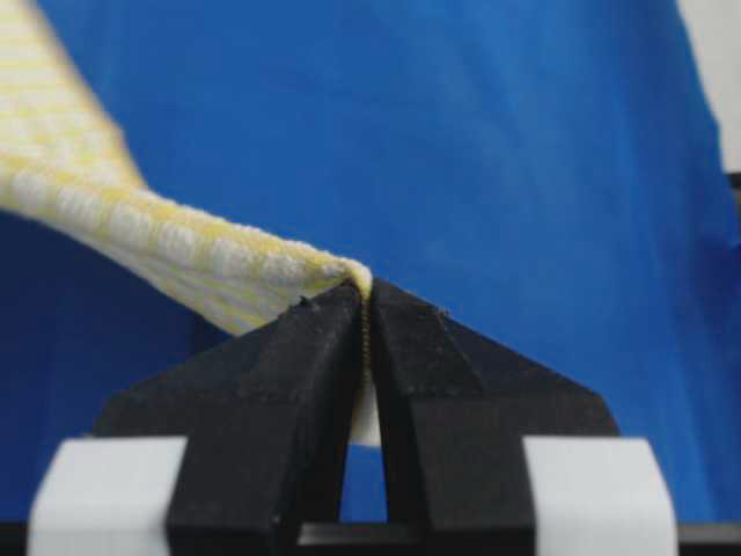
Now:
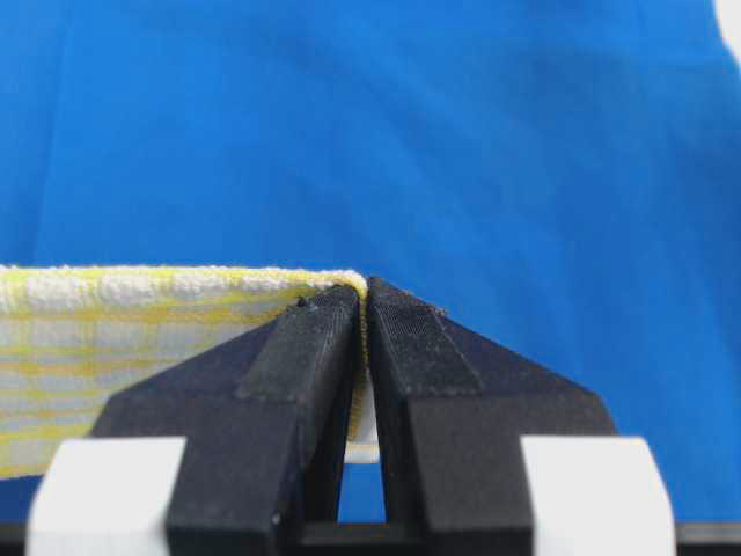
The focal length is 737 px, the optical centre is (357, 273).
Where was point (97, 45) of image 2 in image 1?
out of view
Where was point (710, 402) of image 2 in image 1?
[629, 145]
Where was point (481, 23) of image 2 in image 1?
out of view
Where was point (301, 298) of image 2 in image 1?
moved
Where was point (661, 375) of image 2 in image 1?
[594, 122]
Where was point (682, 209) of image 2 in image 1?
[619, 19]
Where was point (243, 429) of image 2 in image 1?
on the gripper
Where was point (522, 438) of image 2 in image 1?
on the gripper
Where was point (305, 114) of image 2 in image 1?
out of view
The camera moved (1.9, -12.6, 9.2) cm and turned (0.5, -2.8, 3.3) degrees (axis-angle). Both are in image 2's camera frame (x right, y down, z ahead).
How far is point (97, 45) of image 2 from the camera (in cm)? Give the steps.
In image 1: out of view, so can't triangulate
Estimated depth ≈ 30.7 cm
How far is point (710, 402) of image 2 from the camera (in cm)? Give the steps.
In image 1: (629, 145)
Lens distortion: small
Corrected for the turn = (629, 145) rotated by (-0.5, 2.8, -3.3) degrees = (662, 132)
Parallax in y = 132 - 402 = -270 px
Pixels from centre = 132 - 273 = -141 px
Depth = (focal length * move down - pixels from centre * move ahead) / parallax = (737 * (-12.6) - (-141) * 9.2) / (-270) = (-9286.2 - (-1297.2)) / (-270) = -7989 / (-270) = 29.6 cm
